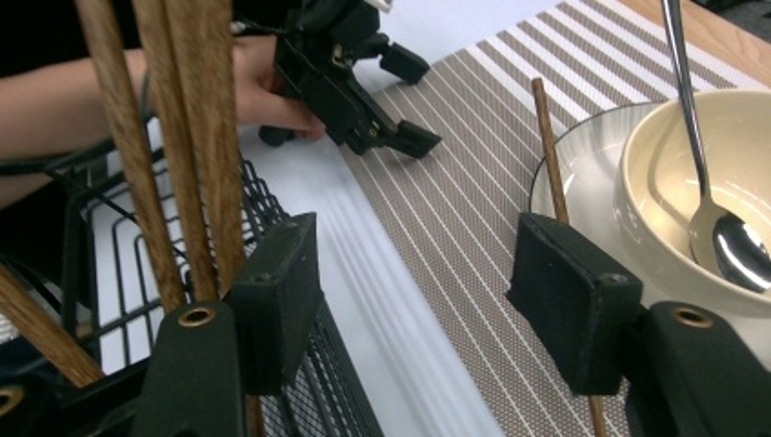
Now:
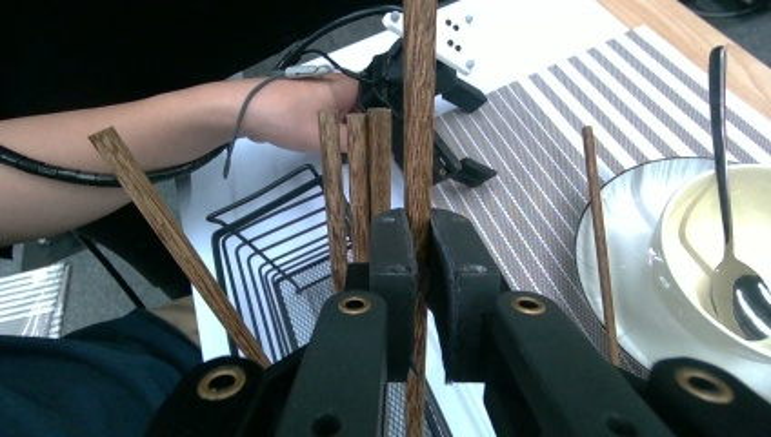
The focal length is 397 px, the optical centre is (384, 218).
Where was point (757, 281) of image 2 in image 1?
[741, 223]
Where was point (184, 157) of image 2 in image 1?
[83, 138]
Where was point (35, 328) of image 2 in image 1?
out of view
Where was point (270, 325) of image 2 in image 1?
hidden
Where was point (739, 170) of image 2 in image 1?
[705, 97]
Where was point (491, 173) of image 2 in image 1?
[435, 139]
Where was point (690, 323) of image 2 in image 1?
[668, 278]
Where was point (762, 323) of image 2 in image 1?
[753, 272]
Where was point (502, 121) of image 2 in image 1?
[449, 89]
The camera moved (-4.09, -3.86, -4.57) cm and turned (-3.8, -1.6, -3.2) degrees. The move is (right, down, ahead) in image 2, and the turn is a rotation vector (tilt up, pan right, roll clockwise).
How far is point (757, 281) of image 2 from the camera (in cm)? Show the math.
Match in image 1: (741, 223)
Lens distortion: small
Corrected for the turn = (741, 223) rotated by (3.8, 1.6, 3.2) degrees = (761, 217)
Shift in y = 217 - 281 = -64 px
Pixels from centre = 217 - 218 = -1 px
Depth = (focal length * move down - pixels from centre * move ahead) / shift = (397 * (-3.86) - (-1) * (-4.57)) / (-64) = (-1532.42 - 4.57) / (-64) = -1536.99 / (-64) = 24.0 cm
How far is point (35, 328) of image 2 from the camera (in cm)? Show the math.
Match in image 1: out of view, so can't triangulate
Depth ~ 109.7 cm
